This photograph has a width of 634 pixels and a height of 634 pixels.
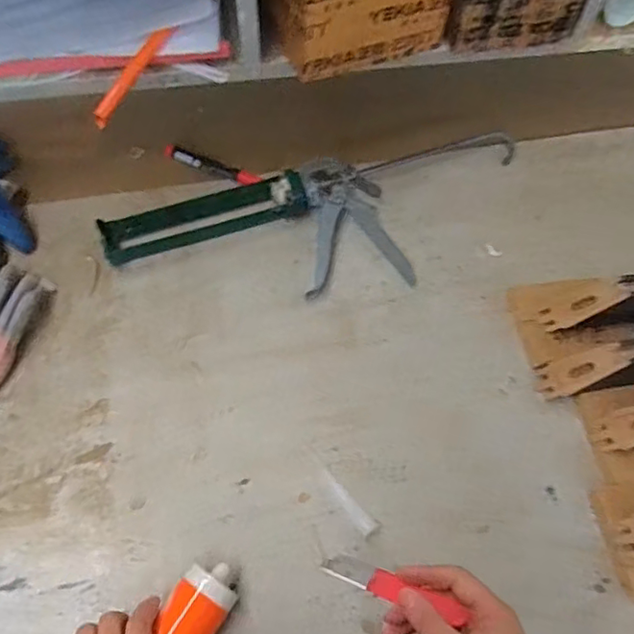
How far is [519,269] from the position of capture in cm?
67.0

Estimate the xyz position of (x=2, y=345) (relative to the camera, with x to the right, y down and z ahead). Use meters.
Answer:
(-0.323, 0.029, 0.587)

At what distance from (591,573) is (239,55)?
599 millimetres

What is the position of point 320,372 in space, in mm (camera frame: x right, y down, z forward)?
(4, 58, 606)

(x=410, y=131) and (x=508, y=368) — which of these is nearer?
(x=508, y=368)

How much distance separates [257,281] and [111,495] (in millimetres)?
267

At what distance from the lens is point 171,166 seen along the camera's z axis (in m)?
0.756

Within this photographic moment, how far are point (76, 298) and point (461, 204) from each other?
1.561ft

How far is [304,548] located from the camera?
1.721 ft

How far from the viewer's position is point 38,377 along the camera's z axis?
0.598 metres

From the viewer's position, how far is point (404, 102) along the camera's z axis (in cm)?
80.7

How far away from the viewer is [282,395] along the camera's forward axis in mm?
594

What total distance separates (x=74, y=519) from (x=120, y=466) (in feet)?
0.199

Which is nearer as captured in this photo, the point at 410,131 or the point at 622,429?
the point at 622,429

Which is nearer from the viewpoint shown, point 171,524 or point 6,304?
point 171,524

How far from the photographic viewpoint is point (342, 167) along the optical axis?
709 millimetres

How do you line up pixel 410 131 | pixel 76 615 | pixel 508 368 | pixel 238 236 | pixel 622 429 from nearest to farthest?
pixel 76 615 → pixel 622 429 → pixel 508 368 → pixel 238 236 → pixel 410 131

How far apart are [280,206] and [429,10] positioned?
0.841 feet

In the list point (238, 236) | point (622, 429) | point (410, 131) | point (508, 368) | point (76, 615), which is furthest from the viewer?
point (410, 131)

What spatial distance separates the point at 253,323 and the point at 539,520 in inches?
13.71

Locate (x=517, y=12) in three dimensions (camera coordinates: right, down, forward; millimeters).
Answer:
(204, -310, 582)

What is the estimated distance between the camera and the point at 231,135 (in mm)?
806

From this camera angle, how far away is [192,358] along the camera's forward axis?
60.9 cm
